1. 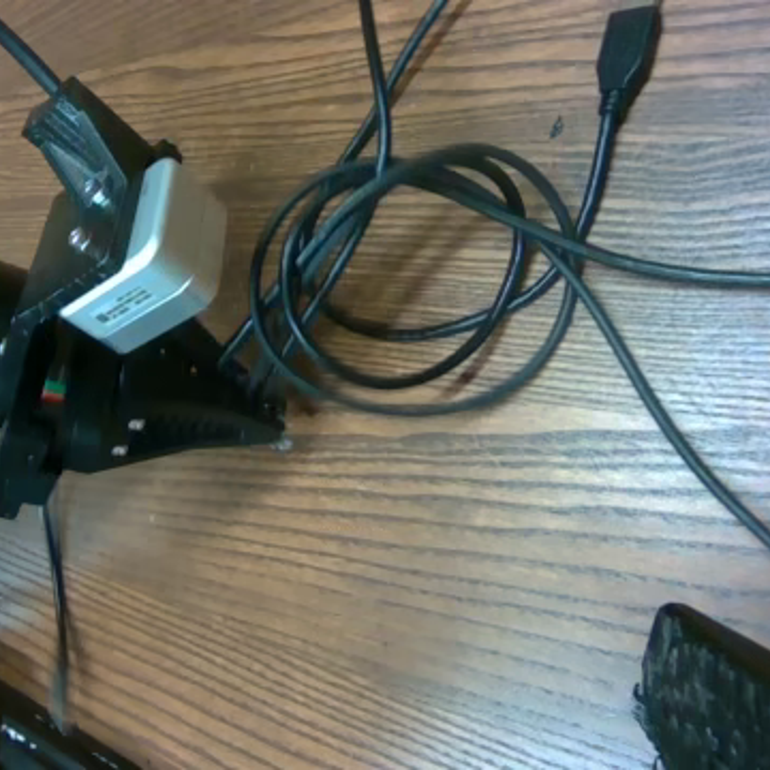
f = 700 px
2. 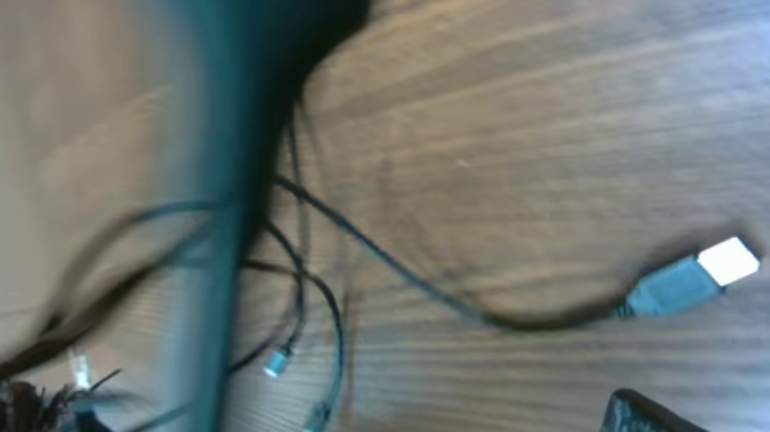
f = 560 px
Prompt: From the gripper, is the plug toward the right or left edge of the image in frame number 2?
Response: right

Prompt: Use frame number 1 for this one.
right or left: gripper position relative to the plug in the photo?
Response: left

